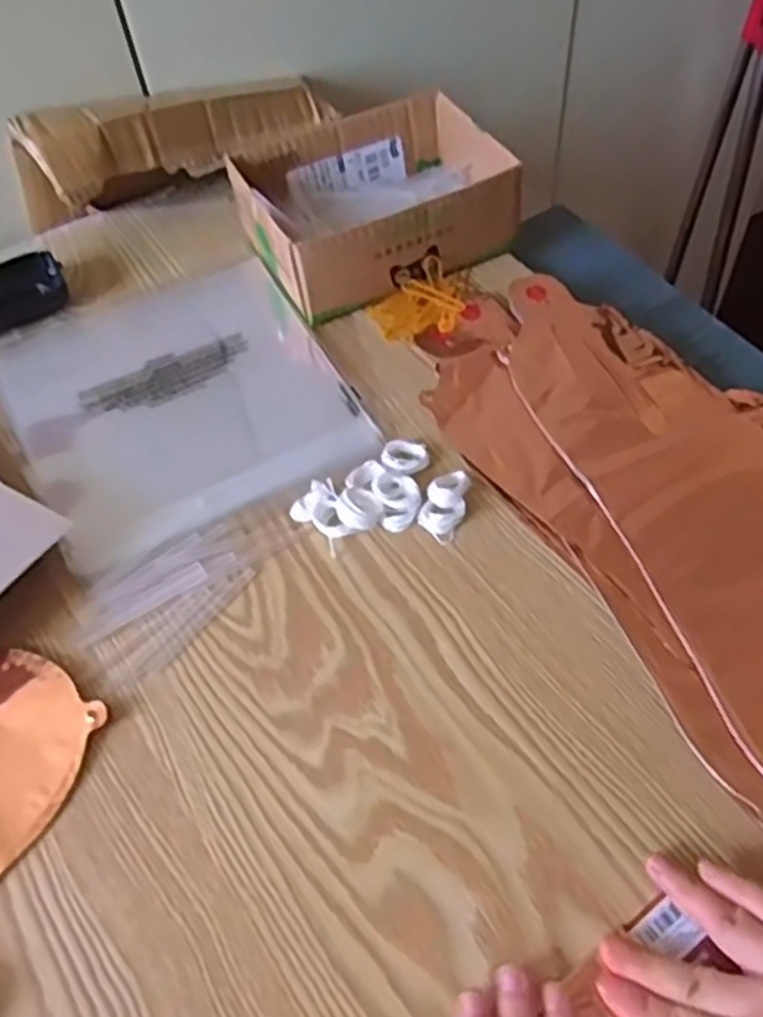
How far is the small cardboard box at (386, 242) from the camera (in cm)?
62.3
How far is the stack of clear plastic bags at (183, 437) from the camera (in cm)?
56.3
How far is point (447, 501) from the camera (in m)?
0.497
